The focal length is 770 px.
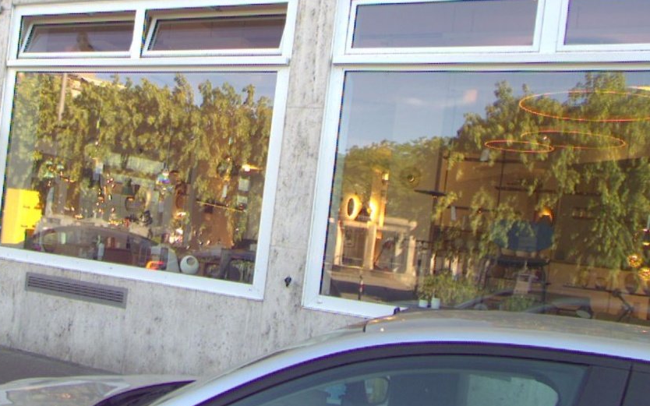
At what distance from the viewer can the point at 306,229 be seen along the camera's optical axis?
21.4 feet

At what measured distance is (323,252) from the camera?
6523mm

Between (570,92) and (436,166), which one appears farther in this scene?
(436,166)

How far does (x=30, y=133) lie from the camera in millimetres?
8144

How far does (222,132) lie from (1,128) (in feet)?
16.5

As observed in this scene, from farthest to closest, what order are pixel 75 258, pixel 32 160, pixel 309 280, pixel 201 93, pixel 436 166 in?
pixel 201 93, pixel 436 166, pixel 32 160, pixel 75 258, pixel 309 280

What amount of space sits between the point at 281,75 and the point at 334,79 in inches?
18.9

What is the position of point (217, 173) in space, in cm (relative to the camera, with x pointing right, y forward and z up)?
(-174, 1236, 46)

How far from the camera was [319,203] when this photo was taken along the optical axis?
6.57 metres

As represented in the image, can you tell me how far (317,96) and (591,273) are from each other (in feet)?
8.02

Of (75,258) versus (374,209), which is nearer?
(75,258)

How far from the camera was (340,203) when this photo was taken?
6.66 metres

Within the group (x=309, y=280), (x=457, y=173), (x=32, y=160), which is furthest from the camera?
(x=457, y=173)

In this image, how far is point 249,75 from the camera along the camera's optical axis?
7006 millimetres

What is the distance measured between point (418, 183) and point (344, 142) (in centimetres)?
507

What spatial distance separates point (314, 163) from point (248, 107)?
17.7 feet

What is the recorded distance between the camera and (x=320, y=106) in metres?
6.57

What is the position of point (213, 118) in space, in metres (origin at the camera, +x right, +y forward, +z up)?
(-1.78, 12.24, 1.29)

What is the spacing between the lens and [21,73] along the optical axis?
7.75 meters

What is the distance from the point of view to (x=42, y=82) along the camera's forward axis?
8248 mm

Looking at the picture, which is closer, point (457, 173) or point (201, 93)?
point (201, 93)

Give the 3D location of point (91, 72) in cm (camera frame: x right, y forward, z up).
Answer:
(-231, 742, 125)

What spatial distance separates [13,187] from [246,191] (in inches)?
778
